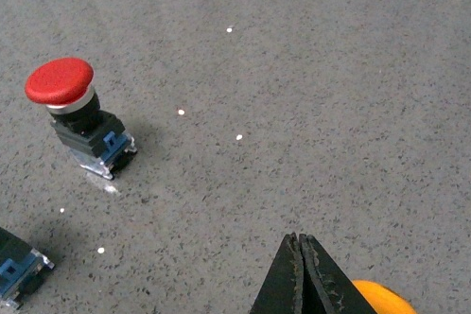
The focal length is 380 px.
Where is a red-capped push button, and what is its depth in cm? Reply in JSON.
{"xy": [60, 81], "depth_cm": 22.0}
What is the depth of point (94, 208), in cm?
24.9
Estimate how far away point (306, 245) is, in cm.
9.1
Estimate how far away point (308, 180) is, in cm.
24.9
